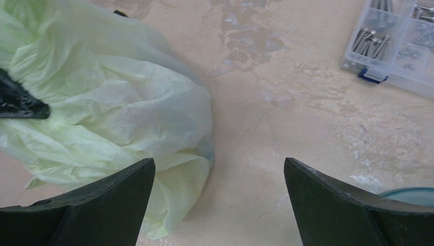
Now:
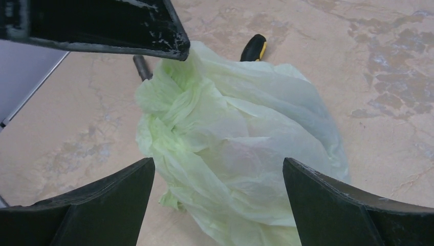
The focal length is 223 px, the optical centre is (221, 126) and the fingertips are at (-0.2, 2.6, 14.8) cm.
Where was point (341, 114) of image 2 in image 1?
[199, 76]
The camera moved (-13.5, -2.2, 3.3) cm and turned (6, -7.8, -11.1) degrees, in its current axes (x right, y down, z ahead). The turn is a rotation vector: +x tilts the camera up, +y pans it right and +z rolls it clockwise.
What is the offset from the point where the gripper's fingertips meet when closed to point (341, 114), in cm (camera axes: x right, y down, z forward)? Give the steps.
Match in image 1: (199, 76)
Lens distortion: small
With the camera's turn undone = (199, 76) rotated by (-6, 7.8, 11.1) degrees = (237, 100)
Shift in x = 237 - 341 = -104 px
Pixels from centre = 237 - 221 = 16 px
Depth = (focal length * move right - pixels from centre * move ahead) / shift = (223 * (-13.5) - 16 * 3.3) / (-104) = (-3010.5 - 52.8) / (-104) = -3063.3 / (-104) = 29.5 cm
Right of the camera ~ 16.1 cm
Down from the camera ~ -1.5 cm
Offset = (right, down, depth) - fingertips = (16.1, -1.5, 29.5) - (-0.2, 2.6, 14.8) = (16.3, -4.1, 14.7) cm
Between the fingers? no
